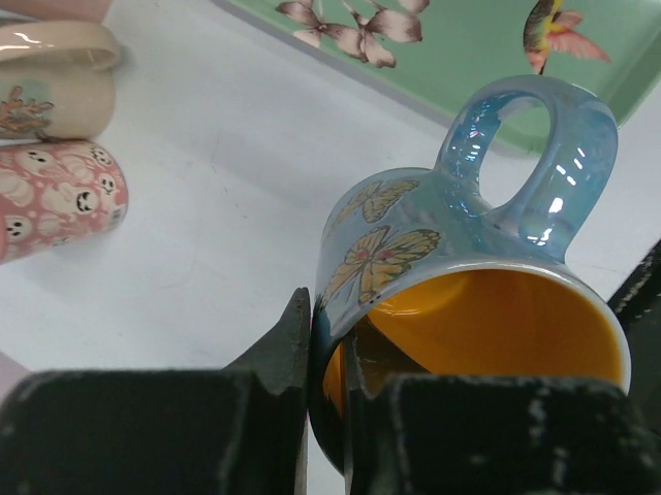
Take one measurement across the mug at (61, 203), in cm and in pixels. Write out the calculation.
Actual size ~ 8.1 cm
Opposite edges: (57, 144), (65, 243)
Apparent size = sqrt((65 - 57)**2 + (243 - 144)**2) = 99 px
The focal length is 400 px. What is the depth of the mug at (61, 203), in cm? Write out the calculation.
Depth = focal length * actual size / apparent size = 400 * 8.1 / 99 = 32.7 cm
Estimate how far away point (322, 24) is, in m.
0.268
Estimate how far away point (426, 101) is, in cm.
25.7
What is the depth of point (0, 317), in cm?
49.5
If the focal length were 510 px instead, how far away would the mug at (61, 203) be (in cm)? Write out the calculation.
Depth = focal length * actual size / apparent size = 510 * 8.1 / 99 = 41.7 cm
